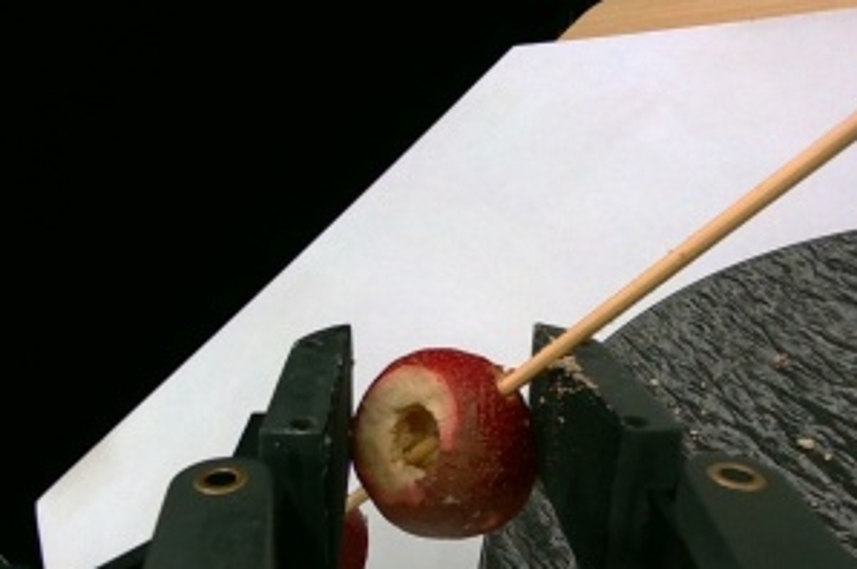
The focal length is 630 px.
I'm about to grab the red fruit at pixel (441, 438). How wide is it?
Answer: About 1.0 inches.
